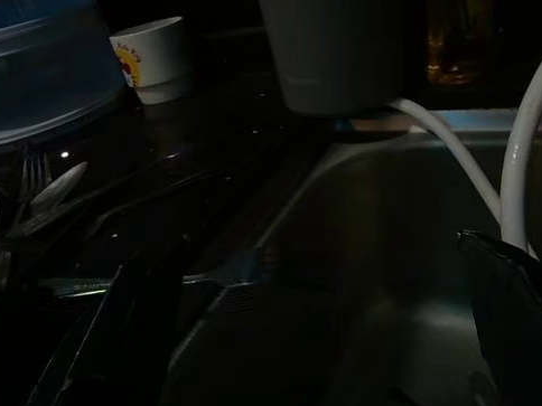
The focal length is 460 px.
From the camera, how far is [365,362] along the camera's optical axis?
384 millimetres

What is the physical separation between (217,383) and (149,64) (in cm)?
35.5

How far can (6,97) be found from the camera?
0.494 meters

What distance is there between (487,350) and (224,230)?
189 millimetres

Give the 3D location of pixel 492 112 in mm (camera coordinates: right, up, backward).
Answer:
(167, 69, -327)

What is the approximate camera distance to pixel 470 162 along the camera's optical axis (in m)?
0.323

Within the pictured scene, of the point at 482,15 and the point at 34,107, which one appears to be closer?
the point at 482,15

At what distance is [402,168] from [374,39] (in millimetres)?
103

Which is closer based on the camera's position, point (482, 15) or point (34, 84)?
point (482, 15)

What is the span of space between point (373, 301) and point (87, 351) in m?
0.352

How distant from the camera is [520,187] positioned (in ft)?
0.630

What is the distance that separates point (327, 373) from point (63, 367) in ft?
1.028

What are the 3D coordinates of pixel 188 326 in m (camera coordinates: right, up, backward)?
(-0.041, -0.060, -0.226)

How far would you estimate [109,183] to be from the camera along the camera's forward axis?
32.7 cm

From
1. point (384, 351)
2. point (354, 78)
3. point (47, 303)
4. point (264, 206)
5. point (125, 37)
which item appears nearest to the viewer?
point (47, 303)

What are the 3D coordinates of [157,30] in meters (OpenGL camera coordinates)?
(-0.119, 0.181, -0.462)

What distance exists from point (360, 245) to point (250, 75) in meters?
0.254

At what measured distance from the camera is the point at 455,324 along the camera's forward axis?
0.398 meters

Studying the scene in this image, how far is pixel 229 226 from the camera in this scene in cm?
27.2

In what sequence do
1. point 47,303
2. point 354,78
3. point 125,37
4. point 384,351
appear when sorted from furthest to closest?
1. point 125,37
2. point 384,351
3. point 354,78
4. point 47,303

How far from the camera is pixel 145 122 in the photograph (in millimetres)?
459

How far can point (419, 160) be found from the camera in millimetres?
349

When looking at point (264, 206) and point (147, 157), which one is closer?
point (264, 206)
